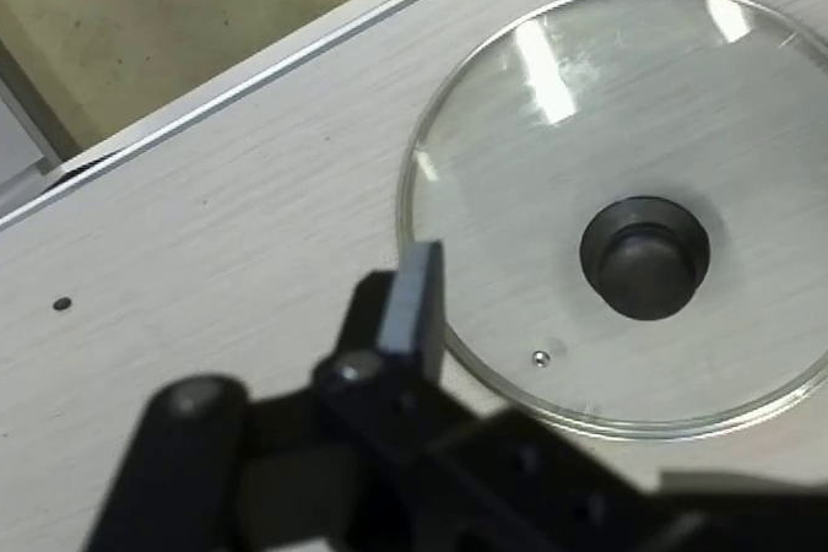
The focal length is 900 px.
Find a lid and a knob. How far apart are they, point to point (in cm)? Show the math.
Lid: pixel (655, 177), depth ≈ 43.8 cm
Knob: pixel (644, 238), depth ≈ 39.4 cm
Offset across the image ≈ 2.9 cm
Depth offset = 43.8 − 39.4 = 4.4 cm
Distance = √(offset across the image² + depth offset²) = √(2.9² + 4.4²) = 5.3 cm
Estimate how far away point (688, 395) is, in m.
0.482
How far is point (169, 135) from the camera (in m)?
0.457
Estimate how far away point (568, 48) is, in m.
0.418
